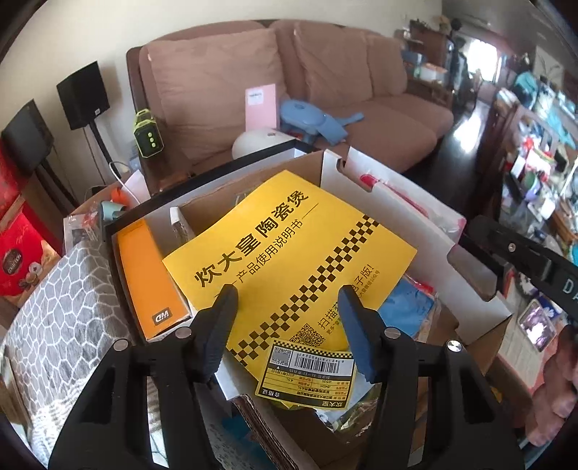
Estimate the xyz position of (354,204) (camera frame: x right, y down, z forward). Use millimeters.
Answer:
(72, -30, 228)

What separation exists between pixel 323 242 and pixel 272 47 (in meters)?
0.976

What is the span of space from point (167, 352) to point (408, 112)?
56.37 inches

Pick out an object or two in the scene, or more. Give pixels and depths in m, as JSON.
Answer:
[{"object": "yellow manual", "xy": [289, 253], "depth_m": 0.138}, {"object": "cardboard box", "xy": [415, 231], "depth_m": 0.166}, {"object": "orange carton", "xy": [148, 278], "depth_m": 0.148}, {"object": "smaller yellow label card", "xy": [307, 376], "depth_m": 0.090}]

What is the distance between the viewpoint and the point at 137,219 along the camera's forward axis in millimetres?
201

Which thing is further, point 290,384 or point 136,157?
point 136,157

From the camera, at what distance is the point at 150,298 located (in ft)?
0.445

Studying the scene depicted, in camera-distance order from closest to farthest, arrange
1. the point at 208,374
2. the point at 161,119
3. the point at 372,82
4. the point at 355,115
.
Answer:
the point at 208,374 < the point at 161,119 < the point at 355,115 < the point at 372,82

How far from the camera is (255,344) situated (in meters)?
0.106

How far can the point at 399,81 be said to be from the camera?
4.013 ft

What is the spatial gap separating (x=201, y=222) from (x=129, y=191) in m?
0.574

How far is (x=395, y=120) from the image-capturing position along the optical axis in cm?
92.0

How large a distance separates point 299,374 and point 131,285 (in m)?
0.141

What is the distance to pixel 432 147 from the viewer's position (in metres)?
0.925

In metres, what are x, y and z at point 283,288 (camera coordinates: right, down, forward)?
(-0.002, 0.031, 0.124)

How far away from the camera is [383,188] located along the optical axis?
0.185 meters

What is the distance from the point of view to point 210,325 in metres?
0.081

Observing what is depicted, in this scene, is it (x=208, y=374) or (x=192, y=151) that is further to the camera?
(x=192, y=151)
